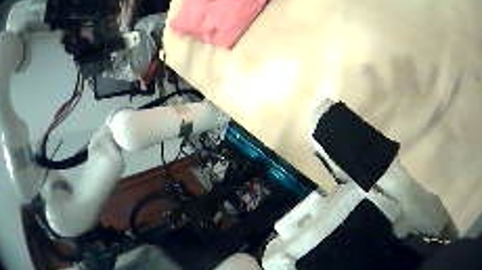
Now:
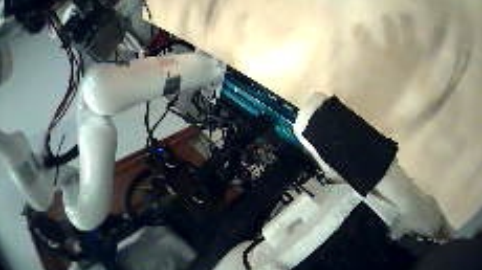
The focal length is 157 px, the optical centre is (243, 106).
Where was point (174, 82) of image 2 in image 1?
[187, 128]
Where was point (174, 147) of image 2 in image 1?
[175, 173]
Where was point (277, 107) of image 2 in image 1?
[272, 156]
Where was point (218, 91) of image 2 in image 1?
[223, 134]
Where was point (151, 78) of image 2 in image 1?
[170, 125]
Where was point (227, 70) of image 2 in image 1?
[231, 118]
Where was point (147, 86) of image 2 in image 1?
[166, 132]
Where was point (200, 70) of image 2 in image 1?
[209, 118]
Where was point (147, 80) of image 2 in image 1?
[166, 127]
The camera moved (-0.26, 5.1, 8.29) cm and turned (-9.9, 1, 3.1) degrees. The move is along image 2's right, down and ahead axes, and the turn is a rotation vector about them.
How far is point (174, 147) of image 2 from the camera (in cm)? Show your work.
Match in image 1: (175, 173)
Lens distortion: too large to triangulate
Estimated depth ≈ 151.6 cm
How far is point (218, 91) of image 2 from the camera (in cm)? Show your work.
Match in image 1: (223, 134)
Lens distortion: small
With the camera's turn undone = (223, 134) rotated by (9.9, -1, -3.1) degrees = (221, 108)
Disparity in y = 108 - 91 = 17 px
Pixels from centre = 108 - 106 = 2 px
Depth = (focal length * move down - pixels from centre * move ahead) / disparity = (157 * 5.1 - 2 * 8.29) / 17 = (800.7 - 16.58) / 17 = 784.12 / 17 = 46.1 cm
